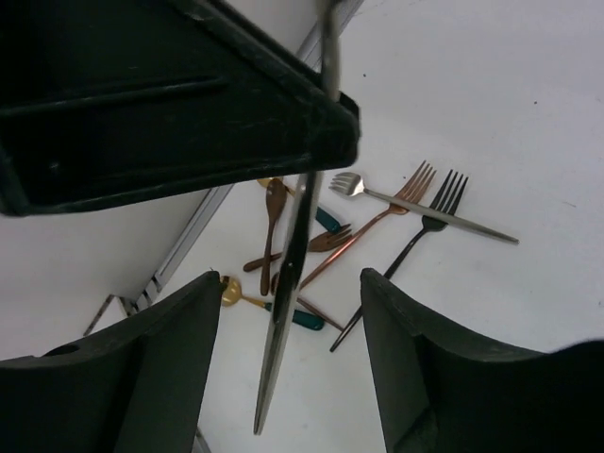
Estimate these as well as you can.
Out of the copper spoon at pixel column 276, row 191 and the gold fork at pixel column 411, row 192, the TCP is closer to the gold fork.
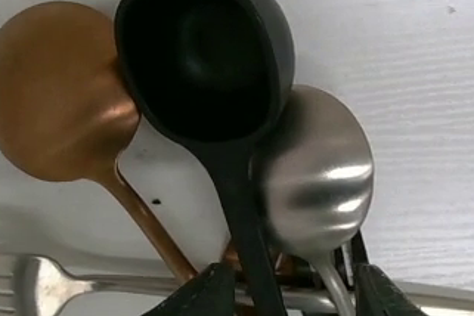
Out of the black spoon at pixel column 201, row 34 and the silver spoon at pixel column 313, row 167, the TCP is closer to the silver spoon.
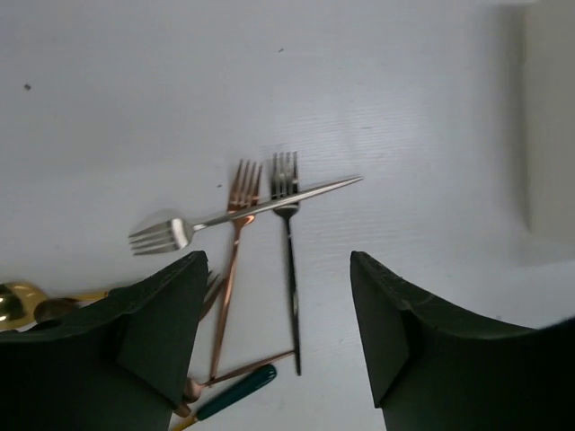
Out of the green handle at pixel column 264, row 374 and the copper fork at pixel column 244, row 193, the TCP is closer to the copper fork.
